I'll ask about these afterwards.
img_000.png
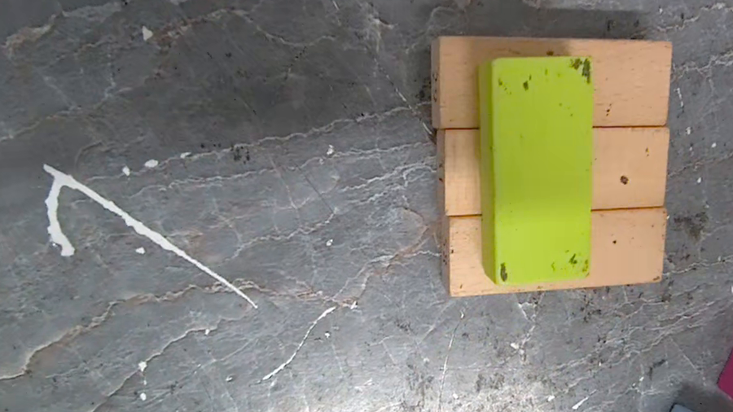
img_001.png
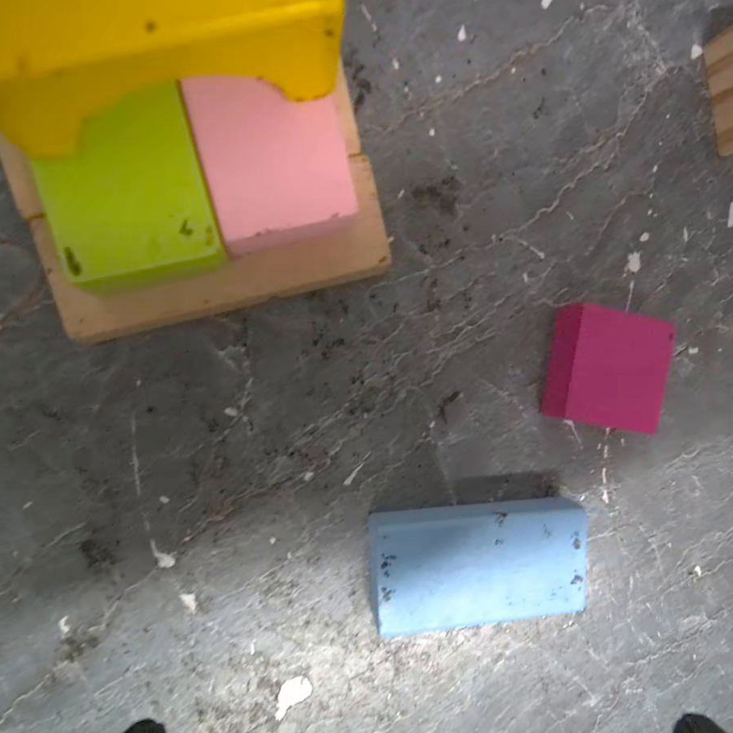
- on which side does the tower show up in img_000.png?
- right
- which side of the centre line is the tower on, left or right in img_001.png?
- left
